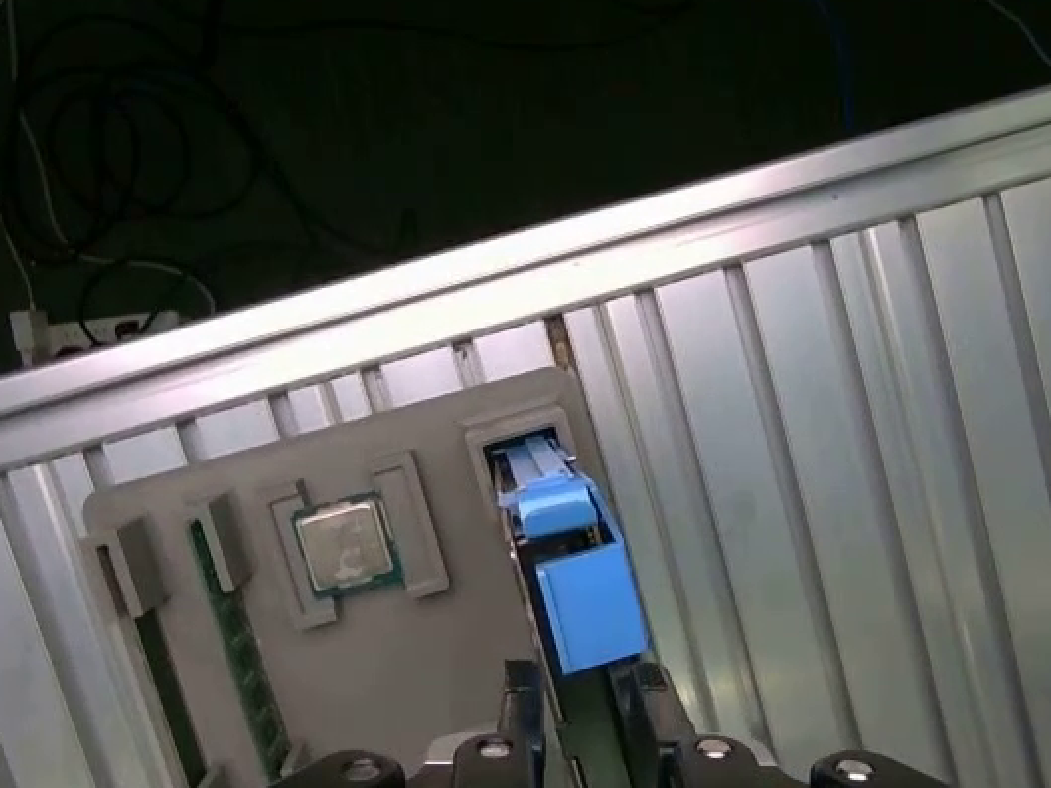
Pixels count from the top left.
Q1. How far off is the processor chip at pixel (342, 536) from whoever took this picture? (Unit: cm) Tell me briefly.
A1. The distance between the lens and the processor chip at pixel (342, 536) is 31.2 centimeters.

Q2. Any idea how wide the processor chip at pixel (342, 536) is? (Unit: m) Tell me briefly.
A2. To fit around the processor chip at pixel (342, 536), the fingers should spread 0.036 meters.

